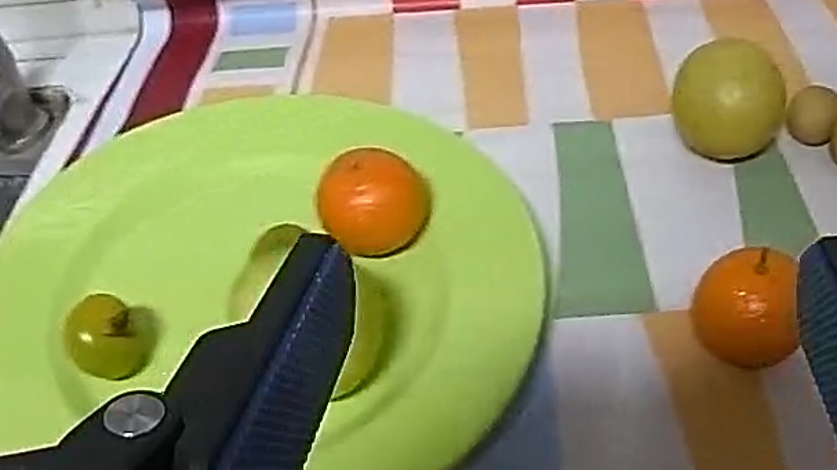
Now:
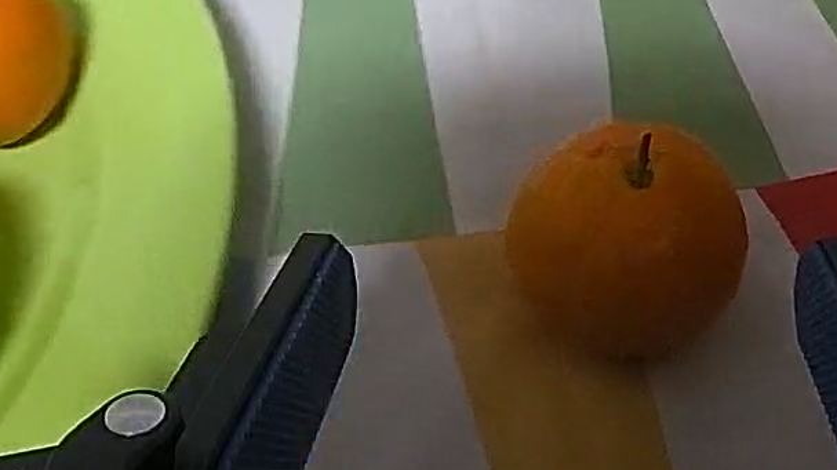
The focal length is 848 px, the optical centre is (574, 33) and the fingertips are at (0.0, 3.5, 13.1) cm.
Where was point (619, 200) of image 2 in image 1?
[749, 282]
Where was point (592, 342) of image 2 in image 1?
[730, 359]
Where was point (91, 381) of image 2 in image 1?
[458, 393]
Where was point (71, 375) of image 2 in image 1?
[443, 388]
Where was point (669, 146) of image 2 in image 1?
[776, 256]
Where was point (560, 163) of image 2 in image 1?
[718, 267]
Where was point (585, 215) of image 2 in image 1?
[731, 292]
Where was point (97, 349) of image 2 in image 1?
[460, 375]
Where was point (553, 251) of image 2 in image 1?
[714, 314]
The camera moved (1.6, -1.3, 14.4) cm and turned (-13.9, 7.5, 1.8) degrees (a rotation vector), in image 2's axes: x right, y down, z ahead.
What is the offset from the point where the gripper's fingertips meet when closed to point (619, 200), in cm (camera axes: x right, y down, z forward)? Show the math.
In image 1: (749, 282)
Lens distortion: too large to triangulate
Estimated depth ≈ 12.9 cm
Right of the camera = (x − centre x) × depth / focal length = (619 − 574) × 12.9 / 848 = 0.7 cm
Down from the camera = (y − centre y) × depth / focal length = (200 − 33) × 12.9 / 848 = 2.5 cm
Offset = (right, down, depth) − fingertips = (0.7, 2.5, 12.9) − (0.0, 3.5, 13.1) = (0.7, -1.0, -0.2) cm
Between the fingers? yes
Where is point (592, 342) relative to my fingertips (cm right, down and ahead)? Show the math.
In image 1: (730, 359)
Lens distortion: too large to triangulate
Estimated depth ≈ 13.3 cm
Right of the camera ≈ 0.3 cm
Down from the camera ≈ 5.1 cm
Offset = (right, down, depth) − fingertips = (0.3, 5.1, 13.3) − (0.0, 3.5, 13.1) = (0.3, 1.6, 0.2) cm
Between the fingers? maybe
